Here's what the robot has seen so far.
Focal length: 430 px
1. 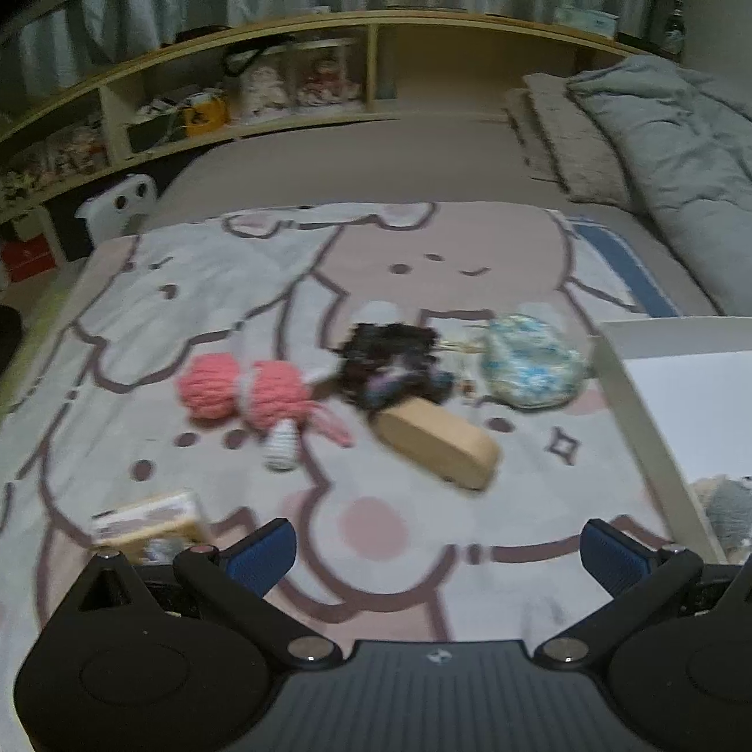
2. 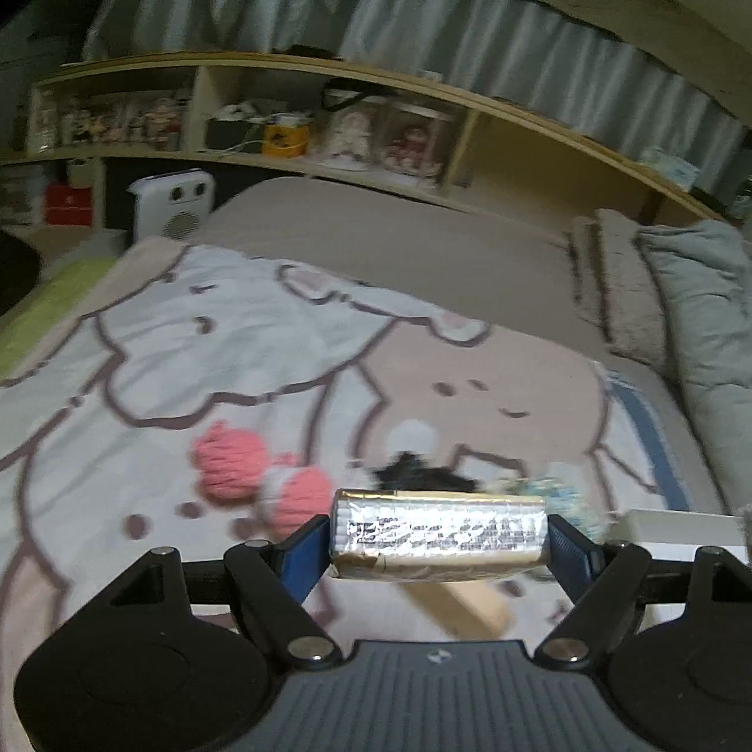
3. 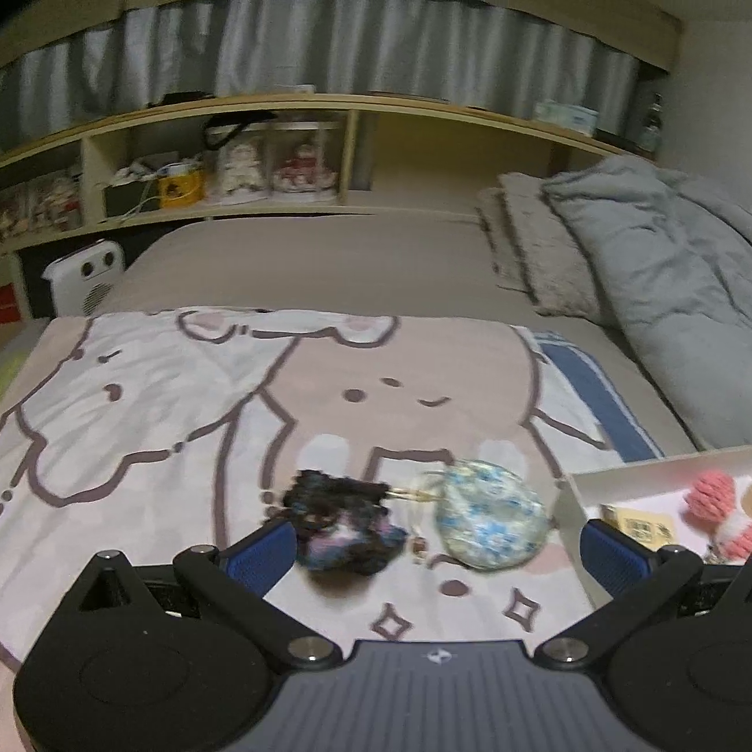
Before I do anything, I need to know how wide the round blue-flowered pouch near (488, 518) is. ~92 mm.
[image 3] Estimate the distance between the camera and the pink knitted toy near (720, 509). ~334 mm.
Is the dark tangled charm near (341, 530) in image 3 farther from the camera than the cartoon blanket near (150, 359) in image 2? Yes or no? No.
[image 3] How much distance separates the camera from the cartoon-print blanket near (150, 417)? ~360 mm.
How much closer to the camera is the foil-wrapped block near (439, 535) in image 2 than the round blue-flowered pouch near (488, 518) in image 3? 199 mm.
